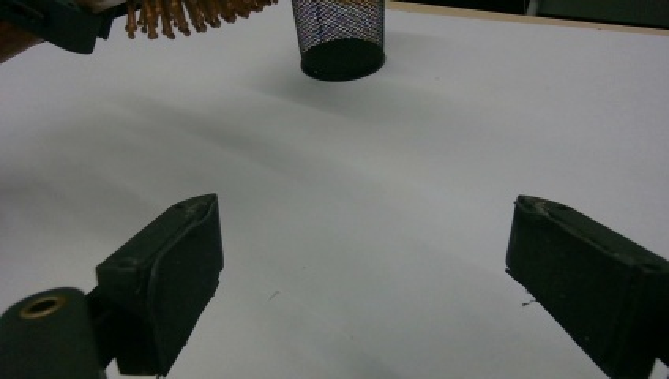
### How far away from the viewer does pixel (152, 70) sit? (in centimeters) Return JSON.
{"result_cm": 36.8}

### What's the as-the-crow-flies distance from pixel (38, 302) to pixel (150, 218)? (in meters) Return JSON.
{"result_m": 0.162}

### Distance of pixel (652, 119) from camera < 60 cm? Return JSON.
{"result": true}

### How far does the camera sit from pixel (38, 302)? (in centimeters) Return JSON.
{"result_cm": 5.6}

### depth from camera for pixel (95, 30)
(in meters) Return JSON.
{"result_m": 0.169}

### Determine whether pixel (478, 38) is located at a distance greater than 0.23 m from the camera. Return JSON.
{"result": true}

